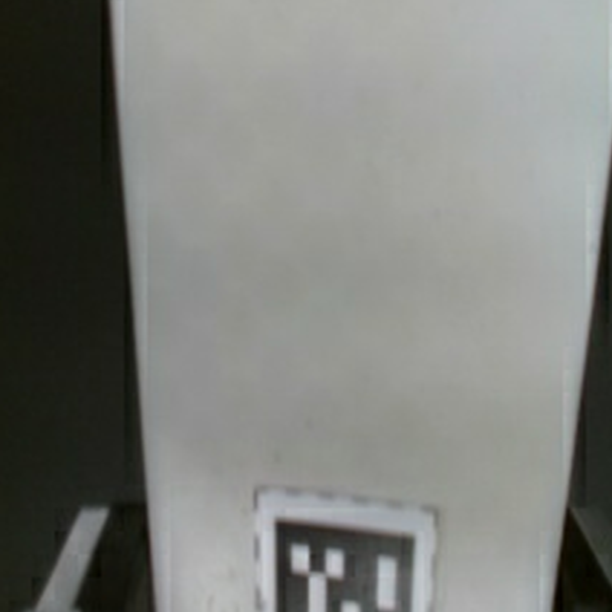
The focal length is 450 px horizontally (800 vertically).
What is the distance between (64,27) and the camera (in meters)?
0.162

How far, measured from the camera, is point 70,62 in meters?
0.164

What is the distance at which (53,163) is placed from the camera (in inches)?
6.74

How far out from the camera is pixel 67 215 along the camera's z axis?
0.569ft
